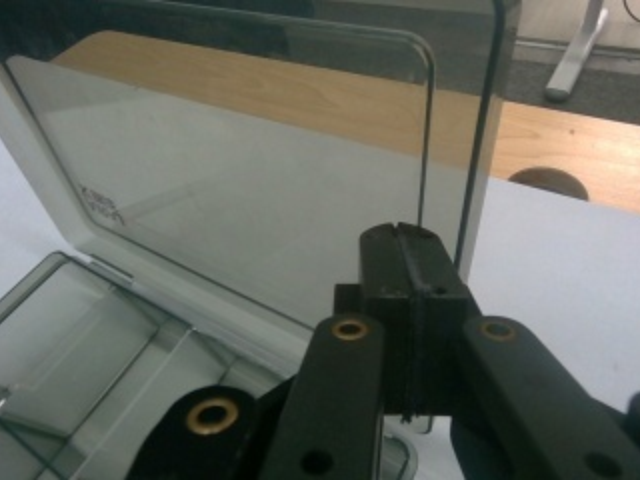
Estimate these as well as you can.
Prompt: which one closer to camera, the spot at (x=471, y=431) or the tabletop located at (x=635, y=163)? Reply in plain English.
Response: Between the spot at (x=471, y=431) and the tabletop located at (x=635, y=163), the one closer to the camera is the spot at (x=471, y=431).

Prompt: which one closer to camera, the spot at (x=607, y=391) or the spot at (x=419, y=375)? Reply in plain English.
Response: Between the spot at (x=607, y=391) and the spot at (x=419, y=375), the one closer to the camera is the spot at (x=419, y=375).

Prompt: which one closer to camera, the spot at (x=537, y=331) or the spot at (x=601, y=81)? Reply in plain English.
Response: Between the spot at (x=537, y=331) and the spot at (x=601, y=81), the one closer to the camera is the spot at (x=537, y=331).

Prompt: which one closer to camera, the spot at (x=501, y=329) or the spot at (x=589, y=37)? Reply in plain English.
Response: Between the spot at (x=501, y=329) and the spot at (x=589, y=37), the one closer to the camera is the spot at (x=501, y=329).

